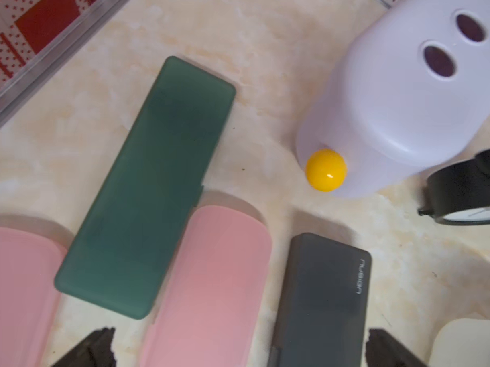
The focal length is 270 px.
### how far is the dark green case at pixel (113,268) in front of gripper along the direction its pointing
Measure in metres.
about 0.087m

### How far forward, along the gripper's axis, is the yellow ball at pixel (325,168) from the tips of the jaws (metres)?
about 0.124m

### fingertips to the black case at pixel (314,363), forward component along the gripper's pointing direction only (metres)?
about 0.068m

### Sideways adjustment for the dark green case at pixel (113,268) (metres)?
0.088m to the left

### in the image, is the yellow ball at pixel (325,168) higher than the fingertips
yes

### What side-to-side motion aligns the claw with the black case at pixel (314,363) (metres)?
0.060m to the right

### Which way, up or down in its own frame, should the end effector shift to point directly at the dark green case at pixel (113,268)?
down

